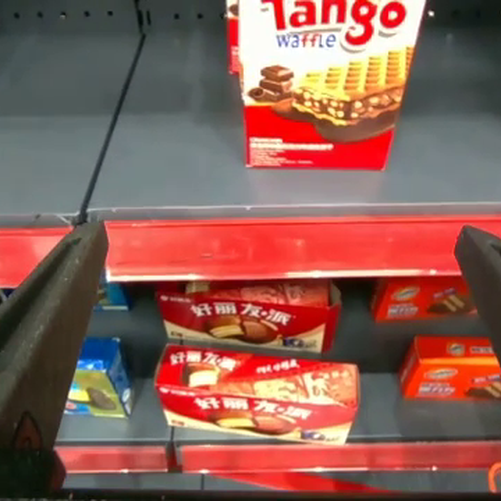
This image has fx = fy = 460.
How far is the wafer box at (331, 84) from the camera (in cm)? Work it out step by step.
Actual size ≈ 9.6 cm
Opposite edges: (242, 84), (405, 84)
Size in the image = 405 - 242 = 163 px
Distance from the camera = focal length × actual size / size in the image = 460 × 9.6 / 163 = 27.1 cm
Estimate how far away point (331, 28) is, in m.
0.245
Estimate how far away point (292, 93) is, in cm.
27.4
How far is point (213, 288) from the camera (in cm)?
60.6
